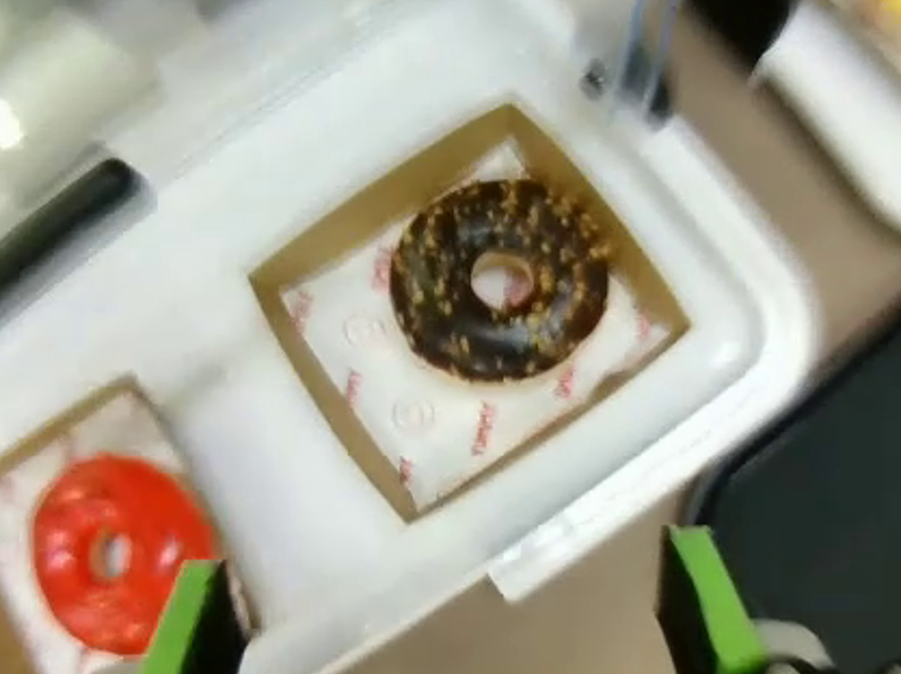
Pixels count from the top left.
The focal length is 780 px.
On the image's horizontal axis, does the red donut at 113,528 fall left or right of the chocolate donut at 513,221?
left
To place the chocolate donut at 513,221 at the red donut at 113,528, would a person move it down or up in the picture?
down
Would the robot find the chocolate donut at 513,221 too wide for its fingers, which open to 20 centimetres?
No
